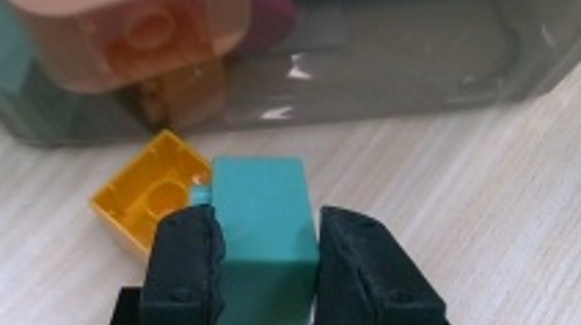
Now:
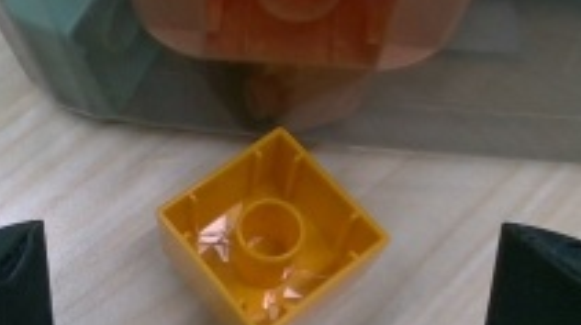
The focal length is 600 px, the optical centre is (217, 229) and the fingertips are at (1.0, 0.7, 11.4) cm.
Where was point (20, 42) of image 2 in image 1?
out of view
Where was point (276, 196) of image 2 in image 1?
[174, 177]
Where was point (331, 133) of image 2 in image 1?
[214, 126]
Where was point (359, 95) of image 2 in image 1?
[225, 95]
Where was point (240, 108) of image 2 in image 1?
[145, 119]
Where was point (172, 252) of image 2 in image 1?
[108, 229]
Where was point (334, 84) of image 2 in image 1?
[199, 93]
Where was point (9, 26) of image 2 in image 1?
out of view
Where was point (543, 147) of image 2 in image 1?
[369, 110]
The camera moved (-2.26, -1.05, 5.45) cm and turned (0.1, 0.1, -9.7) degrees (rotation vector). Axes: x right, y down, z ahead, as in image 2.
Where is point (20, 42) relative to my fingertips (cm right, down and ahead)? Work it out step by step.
In image 1: out of view, so can't triangulate
Depth ≈ 12.3 cm
Right of the camera = (x − centre x) × depth ÷ focal length = (20 − 217) × 12.3 ÷ 600 = -4.0 cm
Down from the camera = (y − centre y) × depth ÷ focal length = (42 − 229) × 12.3 ÷ 600 = -3.8 cm
Offset = (right, down, depth) − fingertips = (-4.0, -3.8, 12.3) − (1.0, 0.7, 11.4) = (-5.0, -4.5, 0.9) cm
Between the fingers? no
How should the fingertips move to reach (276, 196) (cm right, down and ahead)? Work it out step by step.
In image 1: (174, 177)
Lens distortion: small
Corrected for the turn = (174, 177) rotated by (-0.1, -0.1, 9.7) degrees = (182, 171)
Shift in x = 182 − 276 = -94 px
Pixels from centre = 182 − 217 = -35 px
Depth = (focal length × move right − pixels from centre × move ahead) ÷ shift = (600 × (-2.26) − (-35) × 5.45) ÷ (-94) = (-1356 − (-190.75)) ÷ (-94) = -1165.25 ÷ (-94) = 12.4 cm
Right of the camera = (x − centre x) × depth ÷ focal length = (276 − 217) × 12.4 ÷ 600 = 1.2 cm
Down from the camera = (y − centre y) × depth ÷ focal length = (196 − 229) × 12.4 ÷ 600 = -0.7 cm
Offset = (right, down, depth) − fingertips = (1.2, -0.7, 12.4) − (1.0, 0.7, 11.4) = (0.2, -1.4, 1.0) cm
Between the fingers? maybe
